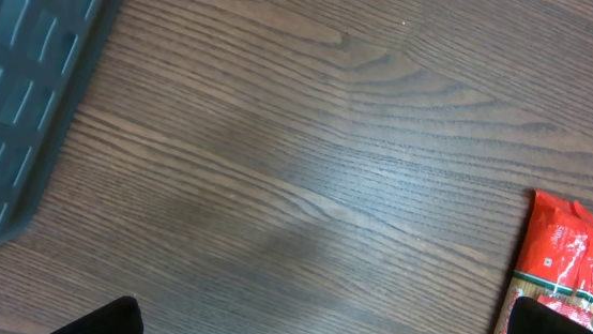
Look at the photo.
[request] left/right distance from the fingertips to the pasta packet
Use centimetres.
[reply] From here, 18.6 cm right.
[request] What's the depth of the pasta packet in this frame in centimetres?
[reply] The pasta packet sits about 24.8 cm away.
